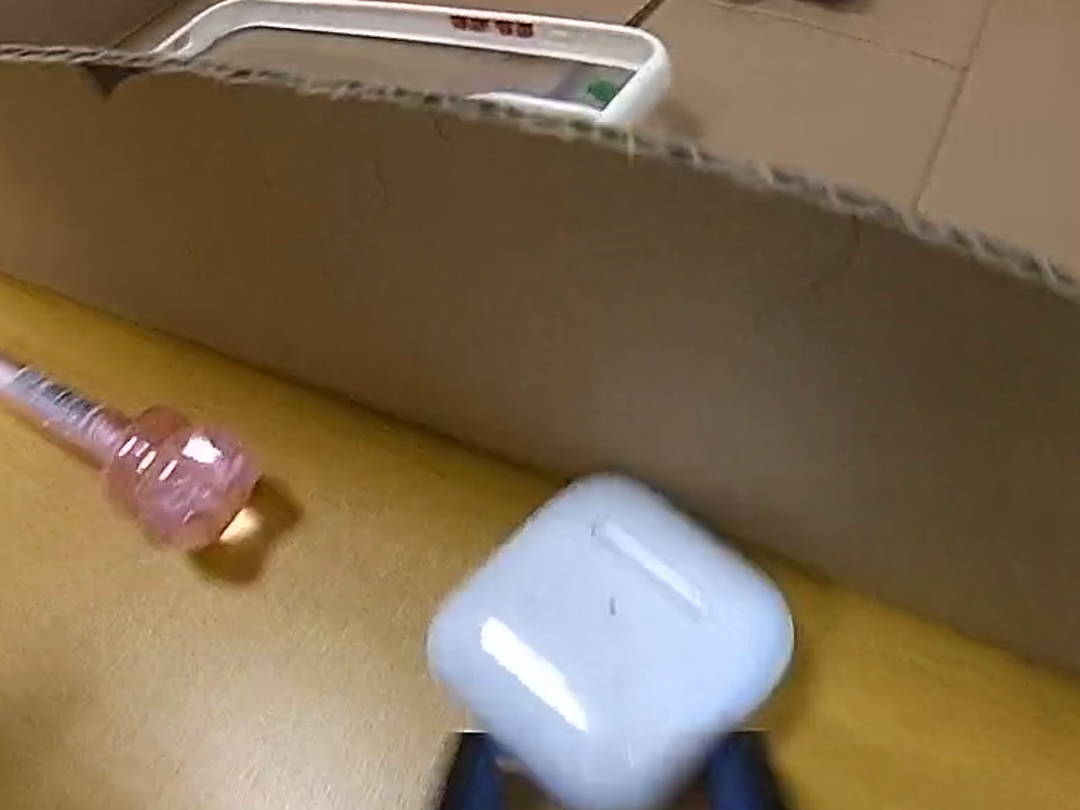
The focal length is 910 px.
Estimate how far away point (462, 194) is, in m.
0.089
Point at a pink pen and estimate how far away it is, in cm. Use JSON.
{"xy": [175, 474], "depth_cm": 14.2}
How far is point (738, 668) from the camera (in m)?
0.118
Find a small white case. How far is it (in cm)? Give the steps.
Location: (608, 640)
Edge pixels: (508, 752), (716, 539)
Size in the image = √((716 − 508)² + (752 − 539)²) = 298 px
Real size ≈ 4.1 cm
Depth = focal length × real size / size in the image = 910 × 4.1 / 298 = 12.5 cm
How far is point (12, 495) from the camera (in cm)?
15.9
